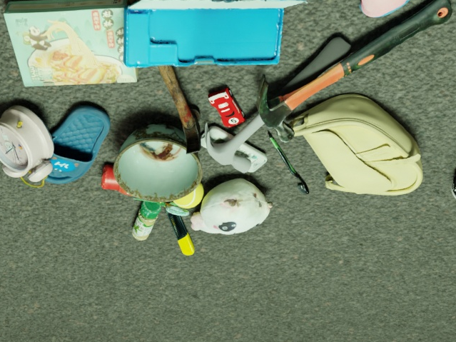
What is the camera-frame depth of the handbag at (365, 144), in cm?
116.2
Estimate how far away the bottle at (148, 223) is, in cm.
137.0
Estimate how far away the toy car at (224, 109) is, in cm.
114.8
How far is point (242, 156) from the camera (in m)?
1.21
